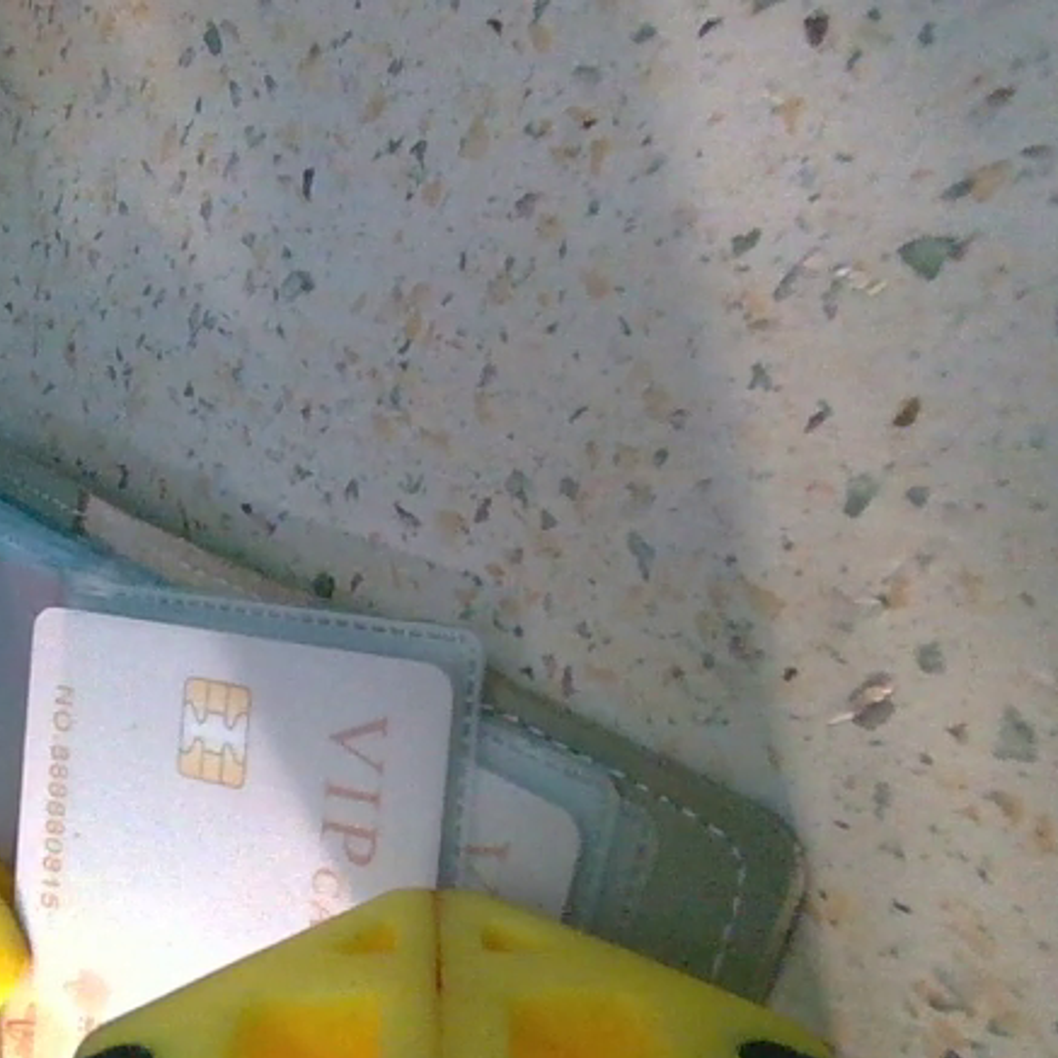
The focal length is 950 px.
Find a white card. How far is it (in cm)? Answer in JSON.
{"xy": [526, 846], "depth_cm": 8.9}
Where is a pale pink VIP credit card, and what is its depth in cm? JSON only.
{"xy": [228, 788], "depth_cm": 10.2}
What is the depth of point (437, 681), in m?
0.09
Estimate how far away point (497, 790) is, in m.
0.09
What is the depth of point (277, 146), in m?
0.12
